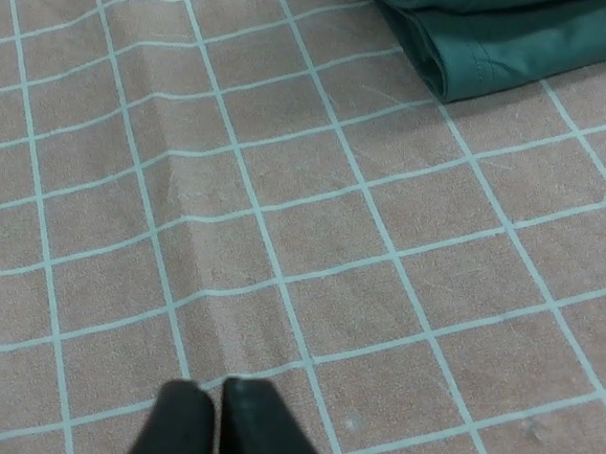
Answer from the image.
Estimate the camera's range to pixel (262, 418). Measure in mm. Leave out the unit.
104
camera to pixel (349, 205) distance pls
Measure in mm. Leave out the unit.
403
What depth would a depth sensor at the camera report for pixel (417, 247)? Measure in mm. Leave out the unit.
387
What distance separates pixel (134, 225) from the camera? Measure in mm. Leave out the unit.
402
